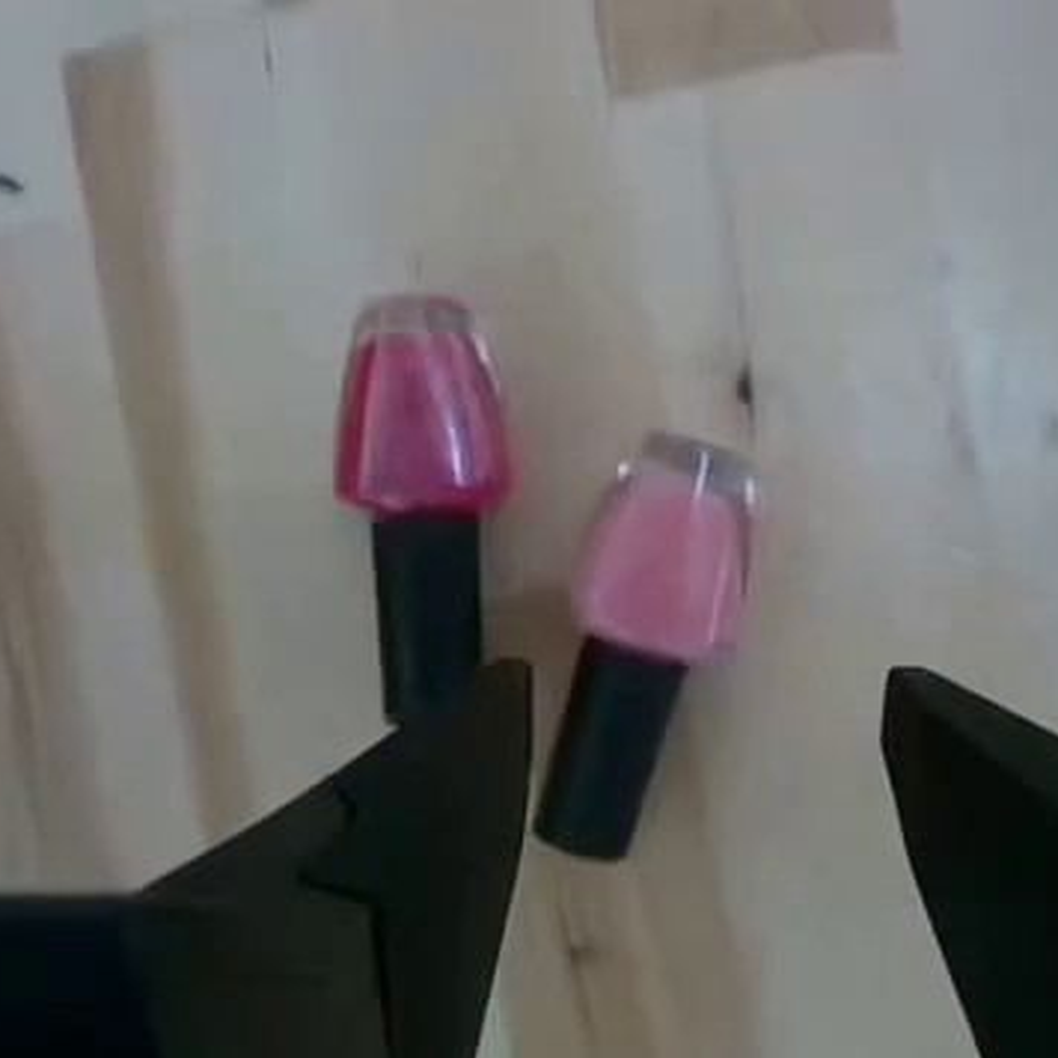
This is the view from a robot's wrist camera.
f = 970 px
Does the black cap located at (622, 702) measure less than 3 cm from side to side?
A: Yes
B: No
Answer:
A
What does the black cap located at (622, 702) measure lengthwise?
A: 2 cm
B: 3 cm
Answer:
B
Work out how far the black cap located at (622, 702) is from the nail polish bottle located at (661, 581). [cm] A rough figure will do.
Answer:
2 cm.
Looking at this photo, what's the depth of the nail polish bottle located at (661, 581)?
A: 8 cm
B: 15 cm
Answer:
B
